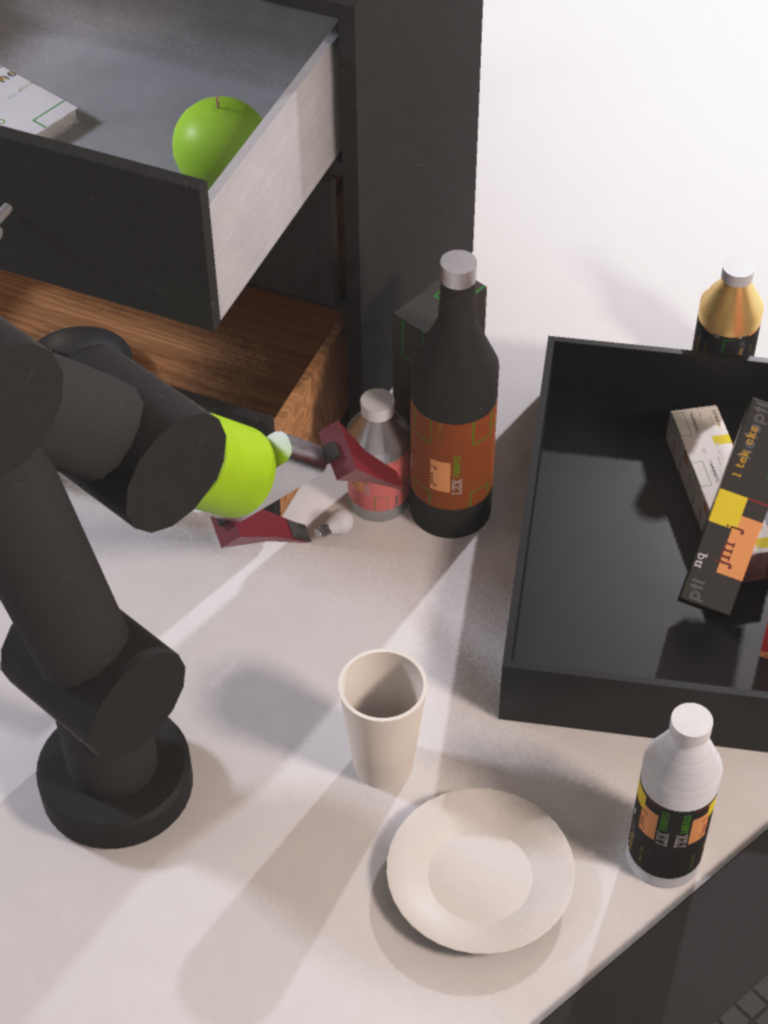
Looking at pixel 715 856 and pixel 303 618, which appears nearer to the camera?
pixel 715 856

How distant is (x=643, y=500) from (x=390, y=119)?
0.428m

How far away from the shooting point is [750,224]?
1.968m

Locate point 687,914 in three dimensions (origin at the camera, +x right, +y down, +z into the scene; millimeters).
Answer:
(235, 311, 1401)

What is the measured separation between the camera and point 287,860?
57.02 inches

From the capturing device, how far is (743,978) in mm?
1365

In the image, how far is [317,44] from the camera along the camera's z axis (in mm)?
1537

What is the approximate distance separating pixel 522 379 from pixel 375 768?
506 mm

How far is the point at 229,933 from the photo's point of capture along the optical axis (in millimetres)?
1406

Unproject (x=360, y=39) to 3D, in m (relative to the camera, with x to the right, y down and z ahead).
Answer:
(-0.019, -0.374, 1.434)

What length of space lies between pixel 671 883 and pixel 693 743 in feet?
0.569

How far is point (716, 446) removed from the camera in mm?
1690

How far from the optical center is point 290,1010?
1.363 m

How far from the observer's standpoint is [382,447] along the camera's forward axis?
1.616 m

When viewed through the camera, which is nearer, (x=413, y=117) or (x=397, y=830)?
(x=397, y=830)

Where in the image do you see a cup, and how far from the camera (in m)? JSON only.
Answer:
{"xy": [383, 696], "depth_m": 1.483}

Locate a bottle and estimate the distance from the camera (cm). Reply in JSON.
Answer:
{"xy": [675, 800], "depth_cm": 133.6}

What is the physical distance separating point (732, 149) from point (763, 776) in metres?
0.846

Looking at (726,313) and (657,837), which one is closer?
(657,837)
